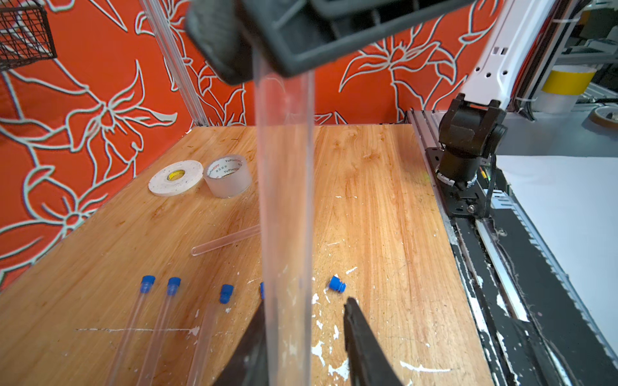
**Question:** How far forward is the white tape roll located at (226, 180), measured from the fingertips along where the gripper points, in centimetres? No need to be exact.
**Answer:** About 34 cm

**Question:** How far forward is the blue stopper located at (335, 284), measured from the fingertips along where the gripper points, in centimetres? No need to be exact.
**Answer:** About 15 cm

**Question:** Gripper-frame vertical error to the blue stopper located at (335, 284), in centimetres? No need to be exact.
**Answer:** Down 16 cm

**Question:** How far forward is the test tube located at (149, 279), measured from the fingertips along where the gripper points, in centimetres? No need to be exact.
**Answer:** About 18 cm

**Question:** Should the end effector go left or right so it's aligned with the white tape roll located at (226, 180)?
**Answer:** Left

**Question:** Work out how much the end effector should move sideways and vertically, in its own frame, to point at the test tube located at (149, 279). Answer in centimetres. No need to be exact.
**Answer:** Left 25 cm; down 18 cm

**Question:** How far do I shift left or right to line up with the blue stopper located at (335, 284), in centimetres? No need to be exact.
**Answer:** Right 3 cm

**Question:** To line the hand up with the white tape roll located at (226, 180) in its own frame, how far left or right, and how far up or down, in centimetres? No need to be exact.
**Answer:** Left 18 cm; down 10 cm

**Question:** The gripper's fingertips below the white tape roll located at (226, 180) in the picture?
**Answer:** Yes

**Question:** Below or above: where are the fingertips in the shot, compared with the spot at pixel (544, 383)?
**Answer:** Above

